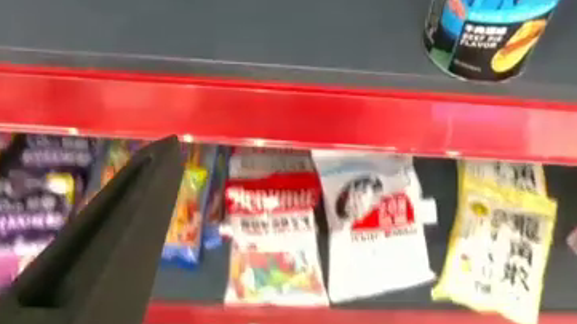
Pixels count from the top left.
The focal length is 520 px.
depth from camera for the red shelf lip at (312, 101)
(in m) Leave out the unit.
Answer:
0.309
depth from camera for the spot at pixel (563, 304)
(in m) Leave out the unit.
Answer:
0.667
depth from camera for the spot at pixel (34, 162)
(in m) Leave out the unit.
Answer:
0.765
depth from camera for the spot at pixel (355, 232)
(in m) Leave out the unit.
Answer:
0.677
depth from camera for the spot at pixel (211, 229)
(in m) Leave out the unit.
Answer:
0.702
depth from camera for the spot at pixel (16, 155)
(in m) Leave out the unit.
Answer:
0.776
